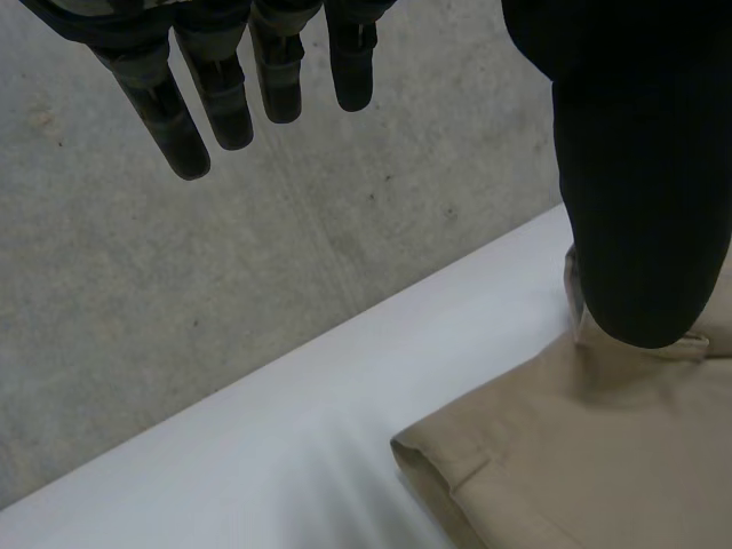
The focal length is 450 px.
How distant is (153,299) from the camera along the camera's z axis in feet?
1.961

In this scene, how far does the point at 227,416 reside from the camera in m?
0.532

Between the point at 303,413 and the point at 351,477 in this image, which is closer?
the point at 351,477

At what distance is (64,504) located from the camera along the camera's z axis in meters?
0.492

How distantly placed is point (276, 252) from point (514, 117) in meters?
0.455

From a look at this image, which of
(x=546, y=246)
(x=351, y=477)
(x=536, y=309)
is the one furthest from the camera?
(x=546, y=246)

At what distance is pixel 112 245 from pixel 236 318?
0.604 ft

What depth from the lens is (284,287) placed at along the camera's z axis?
0.653 metres

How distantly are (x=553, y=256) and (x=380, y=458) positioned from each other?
359mm

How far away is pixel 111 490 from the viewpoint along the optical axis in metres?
0.474

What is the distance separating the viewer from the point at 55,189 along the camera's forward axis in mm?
550

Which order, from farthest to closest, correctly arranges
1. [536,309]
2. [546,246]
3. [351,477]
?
[546,246] > [536,309] > [351,477]

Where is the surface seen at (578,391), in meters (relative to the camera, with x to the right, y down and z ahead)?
(0.154, 0.083, 0.327)

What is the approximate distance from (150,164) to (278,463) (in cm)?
42.1

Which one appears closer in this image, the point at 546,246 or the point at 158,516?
the point at 158,516

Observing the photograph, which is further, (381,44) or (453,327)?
(381,44)

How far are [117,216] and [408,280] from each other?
42.1cm

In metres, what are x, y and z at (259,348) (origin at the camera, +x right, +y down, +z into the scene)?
(-0.156, 0.101, 0.649)

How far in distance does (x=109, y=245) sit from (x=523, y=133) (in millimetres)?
656

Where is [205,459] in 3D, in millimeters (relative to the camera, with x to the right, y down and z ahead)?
(-163, 183, 451)

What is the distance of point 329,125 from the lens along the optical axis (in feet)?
2.138

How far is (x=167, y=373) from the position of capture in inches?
24.10

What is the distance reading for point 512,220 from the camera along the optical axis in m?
0.766
